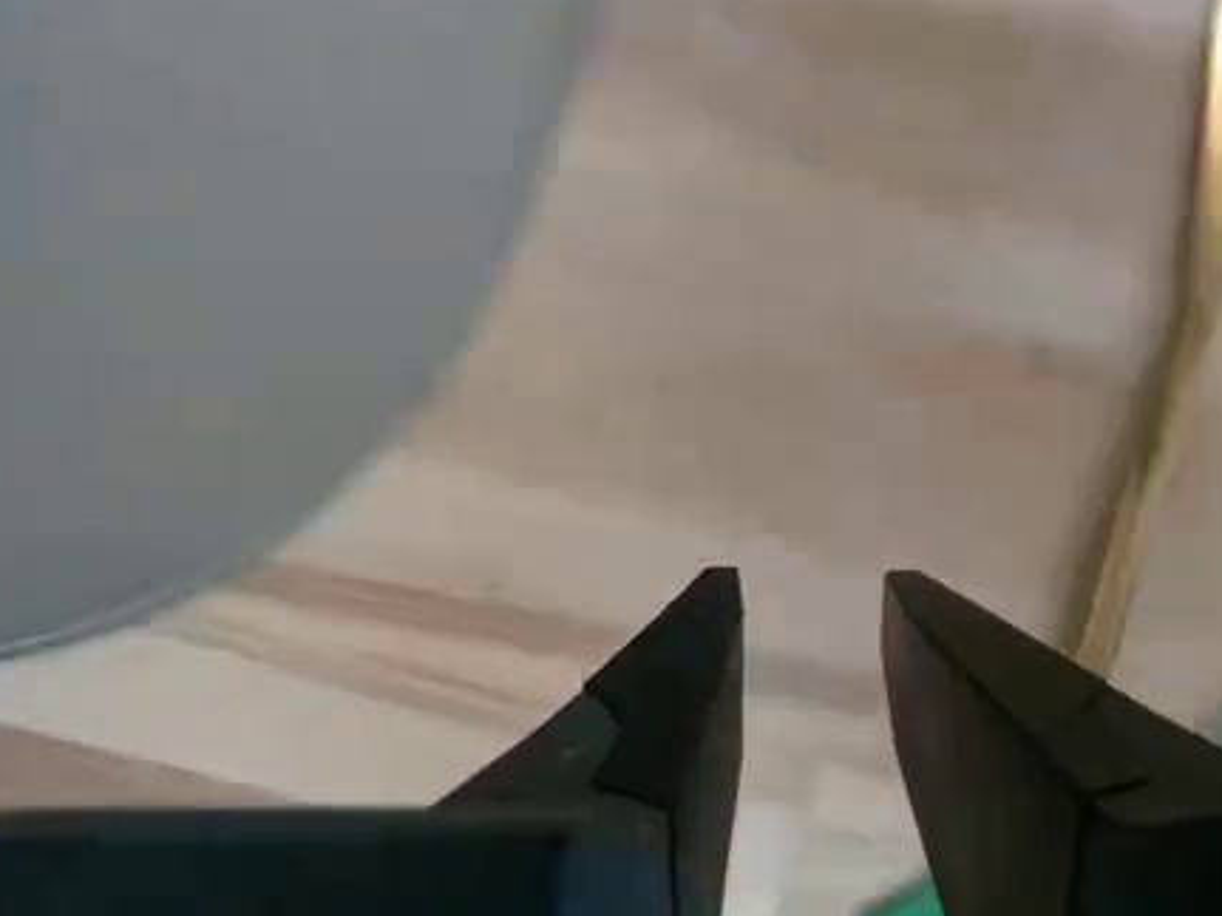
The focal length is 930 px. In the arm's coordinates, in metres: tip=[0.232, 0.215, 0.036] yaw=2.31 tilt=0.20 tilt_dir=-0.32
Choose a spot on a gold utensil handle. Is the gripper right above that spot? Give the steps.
Gold utensil handle: pixel (1217, 253)
Going straight down, the gripper lands at: (851, 442)
Error right in the image ≈ 0.050 m
Error up in the image ≈ 0.033 m
Image right, in the arm's axes = (cos(yaw), sin(yaw)) = (cos(2.31), sin(2.31)) = (-0.674, 0.739)
Image up, in the arm's axes = (-sin(yaw), cos(yaw)) = (-0.739, -0.674)
Move = error right · image right + error up · image up = 0.050 · (-0.674, 0.739) + 0.033 · (-0.739, -0.674) = (-0.058, 0.015) m
New position = tip + move = (0.232, 0.215) + (-0.058, 0.015) = (0.174, 0.230) m
Distance to move = √((-0.058)² + 0.015²) = 0.060 m
Lined up (within 0.02 m)? 0.060 ≥ 0.02, so no
